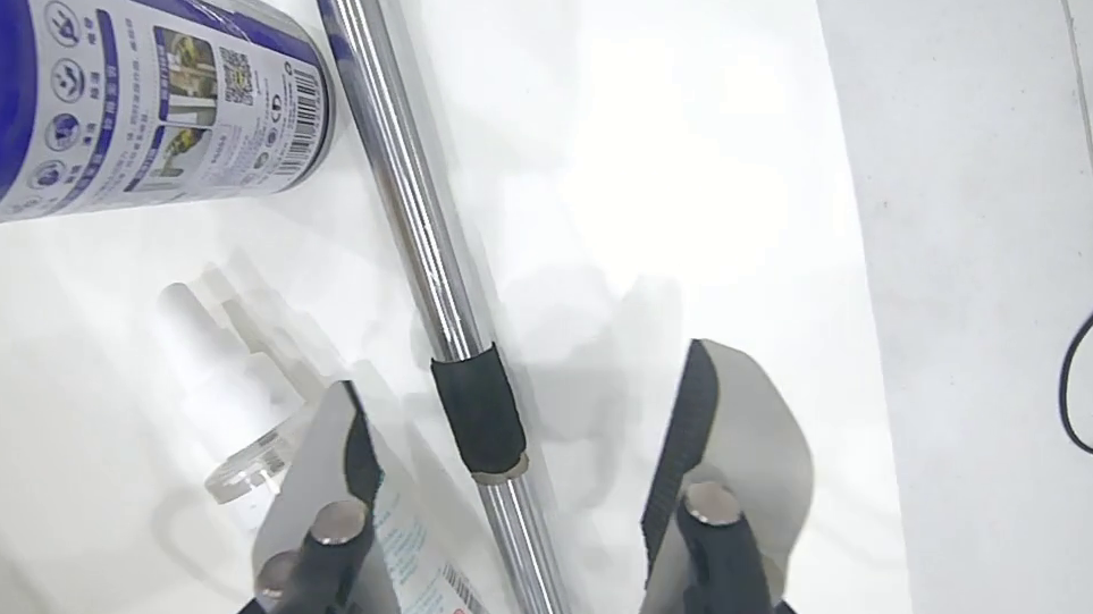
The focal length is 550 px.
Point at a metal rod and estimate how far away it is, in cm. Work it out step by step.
Pixel: (420, 211)
Edge pixels: (416, 305), (480, 285)
Apparent size = sqrt((480 - 416)^2 + (305 - 285)^2) = 67 px
Actual size: about 1.7 cm
Depth = focal length * actual size / apparent size = 550 * 1.7 / 67 = 14.0 cm
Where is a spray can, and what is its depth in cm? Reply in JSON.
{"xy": [58, 53], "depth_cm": 6.3}
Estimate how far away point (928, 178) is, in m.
0.610
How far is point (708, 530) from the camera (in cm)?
7.7
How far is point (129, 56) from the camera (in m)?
0.073
